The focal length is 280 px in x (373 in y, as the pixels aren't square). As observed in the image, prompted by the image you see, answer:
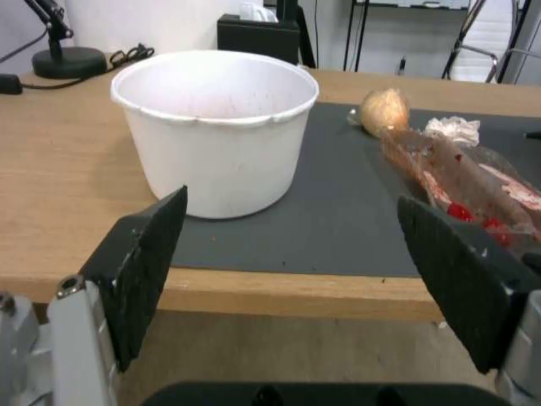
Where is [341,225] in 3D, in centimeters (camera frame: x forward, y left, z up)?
(31.7, -8.3, -1.9)

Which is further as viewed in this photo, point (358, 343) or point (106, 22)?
point (358, 343)

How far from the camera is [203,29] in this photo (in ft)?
2.559

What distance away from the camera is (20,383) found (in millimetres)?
69

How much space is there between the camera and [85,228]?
0.285 m

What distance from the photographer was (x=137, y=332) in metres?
0.089

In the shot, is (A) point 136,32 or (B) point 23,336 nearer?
(B) point 23,336

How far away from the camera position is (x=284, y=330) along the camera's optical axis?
1.153 meters

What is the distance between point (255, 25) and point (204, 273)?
550 millimetres

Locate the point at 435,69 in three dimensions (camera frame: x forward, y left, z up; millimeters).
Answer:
(3001, -1831, 1118)

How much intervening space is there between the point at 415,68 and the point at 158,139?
3398 millimetres

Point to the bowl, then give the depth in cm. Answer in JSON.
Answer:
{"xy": [213, 130], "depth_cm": 24.1}

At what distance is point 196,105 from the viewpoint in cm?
41.8

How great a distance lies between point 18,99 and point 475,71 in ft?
8.604

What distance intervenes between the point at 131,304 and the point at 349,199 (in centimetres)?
30.6

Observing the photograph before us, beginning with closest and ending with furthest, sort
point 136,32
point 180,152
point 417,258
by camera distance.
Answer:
point 417,258 → point 180,152 → point 136,32

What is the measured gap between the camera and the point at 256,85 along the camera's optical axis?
0.417 meters

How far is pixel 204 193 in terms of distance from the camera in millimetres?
281
